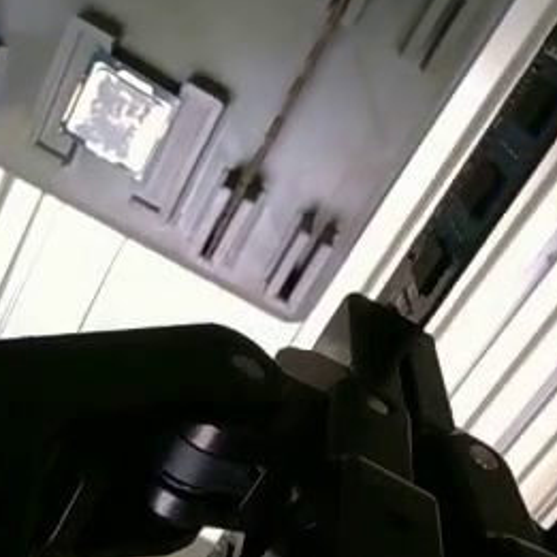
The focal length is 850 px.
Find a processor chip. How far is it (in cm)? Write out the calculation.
Pixel: (120, 116)
Edges: (75, 91), (160, 141)
Apparent size = √((160 - 75)² + (141 - 91)²) = 99 px
Actual size ≈ 3.7 cm
Depth = focal length · actual size / apparent size = 850 · 3.7 / 99 = 31.8 cm
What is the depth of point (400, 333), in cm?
14.8
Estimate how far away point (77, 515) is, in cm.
9.4
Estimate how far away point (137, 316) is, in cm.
38.7
